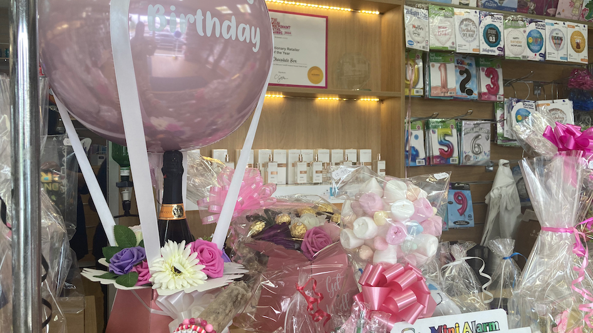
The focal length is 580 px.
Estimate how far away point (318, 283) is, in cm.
103.5
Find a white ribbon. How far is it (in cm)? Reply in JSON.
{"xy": [87, 174], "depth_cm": 93.9}
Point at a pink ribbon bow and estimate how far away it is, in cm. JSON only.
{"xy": [396, 292], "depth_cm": 87.2}
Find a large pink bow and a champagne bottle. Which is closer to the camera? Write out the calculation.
Large pink bow: pixel (245, 198), depth ~ 125.8 cm
Champagne bottle: pixel (173, 201), depth ~ 94.6 cm
Compare the depths: 94.6 < 125.8
Answer: champagne bottle
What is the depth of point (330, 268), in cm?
105.1
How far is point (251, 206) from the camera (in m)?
1.263
